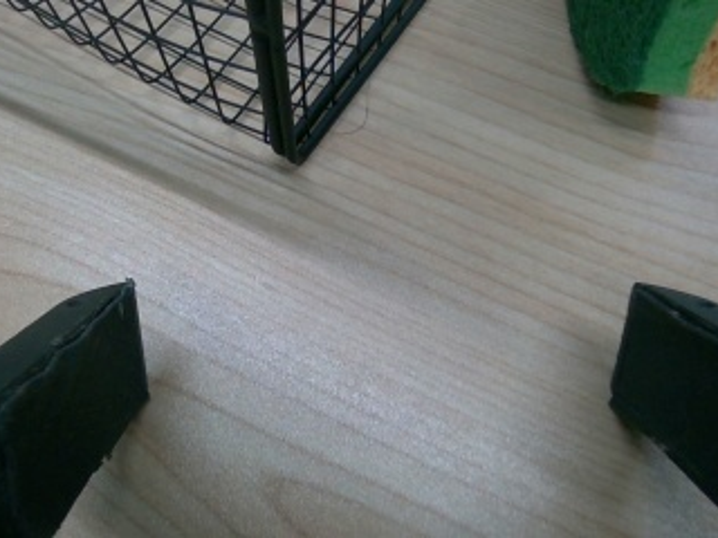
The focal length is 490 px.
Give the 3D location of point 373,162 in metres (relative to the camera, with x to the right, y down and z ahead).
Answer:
(0.003, -0.026, 0.121)

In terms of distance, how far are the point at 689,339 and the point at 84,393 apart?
0.276ft

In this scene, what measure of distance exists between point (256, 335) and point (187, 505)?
3.4 centimetres

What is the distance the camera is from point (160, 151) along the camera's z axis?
12.0cm

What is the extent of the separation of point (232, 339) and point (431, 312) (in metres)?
0.042

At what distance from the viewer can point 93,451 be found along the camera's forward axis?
2.65 inches

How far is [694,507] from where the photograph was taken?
8.9 cm

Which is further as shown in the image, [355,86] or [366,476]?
[355,86]

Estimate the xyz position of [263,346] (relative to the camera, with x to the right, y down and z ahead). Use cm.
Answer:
(-2.0, 1.6, 9.9)

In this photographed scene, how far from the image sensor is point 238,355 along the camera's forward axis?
9.8cm

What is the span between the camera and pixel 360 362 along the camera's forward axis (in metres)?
0.098

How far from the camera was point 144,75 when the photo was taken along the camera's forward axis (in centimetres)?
13.0

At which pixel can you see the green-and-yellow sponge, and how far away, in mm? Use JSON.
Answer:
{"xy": [663, 43], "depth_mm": 111}

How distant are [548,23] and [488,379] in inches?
4.37

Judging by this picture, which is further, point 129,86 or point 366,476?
point 129,86

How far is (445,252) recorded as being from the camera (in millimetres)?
110

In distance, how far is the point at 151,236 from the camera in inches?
4.31

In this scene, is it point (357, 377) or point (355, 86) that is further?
point (355, 86)
